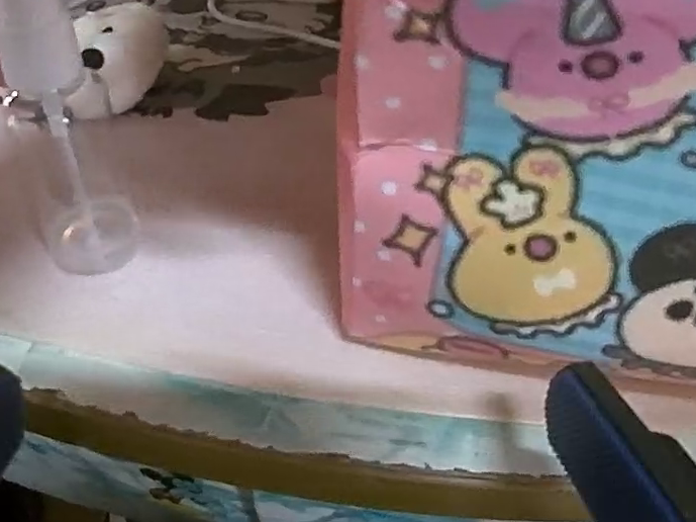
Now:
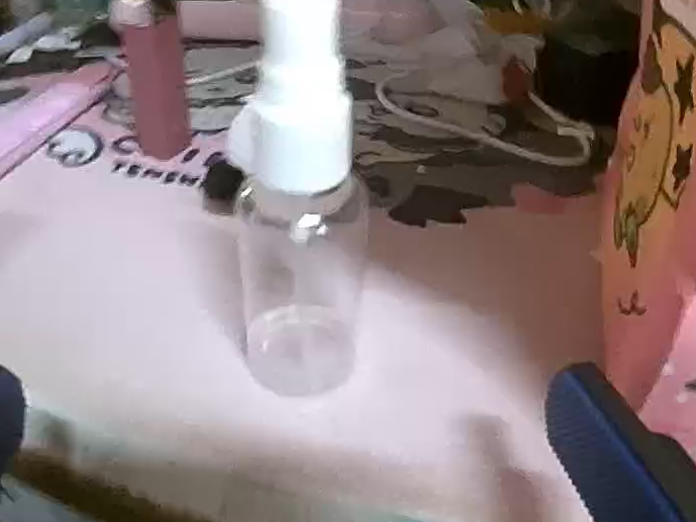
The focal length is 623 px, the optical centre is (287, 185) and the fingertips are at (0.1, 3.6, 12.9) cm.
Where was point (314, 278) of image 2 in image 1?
[89, 172]
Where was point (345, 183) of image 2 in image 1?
[78, 80]
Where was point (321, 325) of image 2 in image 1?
[104, 213]
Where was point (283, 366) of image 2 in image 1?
[75, 251]
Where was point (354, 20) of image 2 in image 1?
out of view
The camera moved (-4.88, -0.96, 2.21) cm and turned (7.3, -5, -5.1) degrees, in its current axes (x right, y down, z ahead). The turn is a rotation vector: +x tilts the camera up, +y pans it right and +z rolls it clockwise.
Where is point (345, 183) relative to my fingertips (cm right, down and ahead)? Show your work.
In image 1: (78, 80)
Lens distortion: small
Without the rotation = (78, 80) rotated by (-7.3, 5, 5.1) degrees = (146, 147)
Shift in x = 146 - 345 = -199 px
Pixels from centre = 146 - 287 = -141 px
Depth = (focal length * move right - pixels from centre * move ahead) / shift = (623 * (-4.88) - (-141) * 2.21) / (-199) = (-3040.24 - (-311.61)) / (-199) = -2728.63 / (-199) = 13.7 cm
Right of the camera = (x - centre x) * depth / focal length = (345 - 287) * 13.7 / 623 = 1.3 cm
Down from the camera = (y - centre y) * depth / focal length = (183 - 185) * 13.7 / 623 = 0.0 cm
Offset = (right, down, depth) - fingertips = (1.3, 0.0, 13.7) - (0.1, 3.6, 12.9) = (1.2, -3.6, 0.8) cm
Between the fingers? no
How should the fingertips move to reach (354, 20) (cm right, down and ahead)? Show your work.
In image 1: out of view, so can't triangulate
Depth by eye ~ 33.9 cm
Right of the camera ~ 3.8 cm
Down from the camera ~ -9.2 cm
Offset = (right, down, depth) - fingertips = (3.8, -9.2, 33.9) - (0.1, 3.6, 12.9) = (3.7, -12.8, 21.0) cm
Between the fingers? no
